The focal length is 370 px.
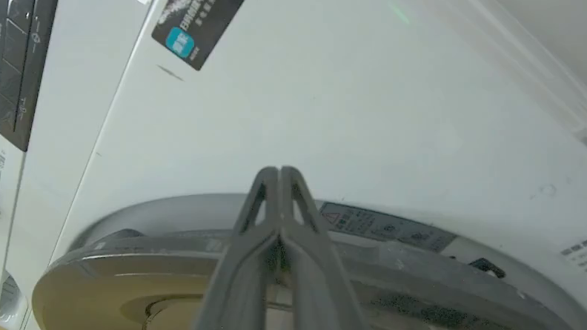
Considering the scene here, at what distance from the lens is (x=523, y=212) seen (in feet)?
0.593

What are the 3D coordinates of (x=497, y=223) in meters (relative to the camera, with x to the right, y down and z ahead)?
(0.101, 0.029, 0.187)

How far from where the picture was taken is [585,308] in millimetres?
211

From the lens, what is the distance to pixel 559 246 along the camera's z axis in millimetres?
188

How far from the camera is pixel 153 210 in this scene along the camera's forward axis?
23.4cm

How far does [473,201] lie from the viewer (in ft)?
0.598

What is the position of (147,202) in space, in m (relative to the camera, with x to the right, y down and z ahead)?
(-0.097, 0.024, 0.237)

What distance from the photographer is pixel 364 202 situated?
19.3 cm

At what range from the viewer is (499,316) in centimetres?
16.0

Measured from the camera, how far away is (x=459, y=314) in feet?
0.520

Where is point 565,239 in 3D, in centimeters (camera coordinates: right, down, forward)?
(13.4, 3.7, 18.5)

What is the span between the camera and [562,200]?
6.86 inches
